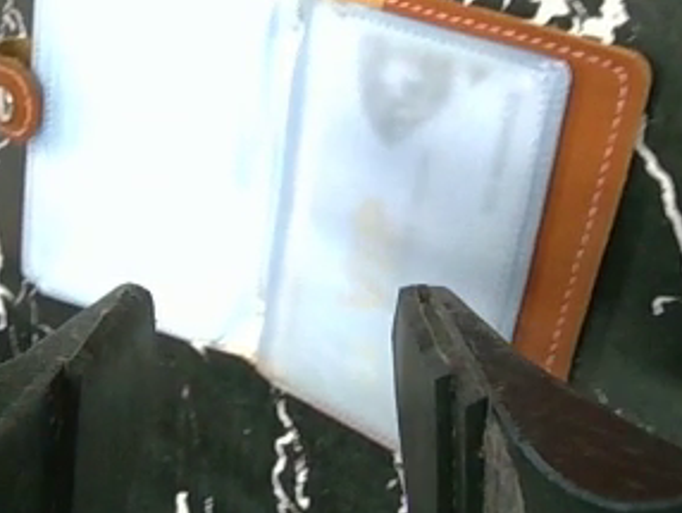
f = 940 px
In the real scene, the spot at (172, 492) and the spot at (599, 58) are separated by 19.0 cm, point to point.
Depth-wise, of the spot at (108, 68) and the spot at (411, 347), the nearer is the spot at (411, 347).
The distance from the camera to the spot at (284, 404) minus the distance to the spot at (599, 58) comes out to 8.4 cm.
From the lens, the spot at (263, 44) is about 20.7 cm away.
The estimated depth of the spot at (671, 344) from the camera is 18.0 cm.
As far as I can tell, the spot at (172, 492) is 28.9 cm from the camera.
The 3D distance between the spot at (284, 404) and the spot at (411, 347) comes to 12.3 cm.
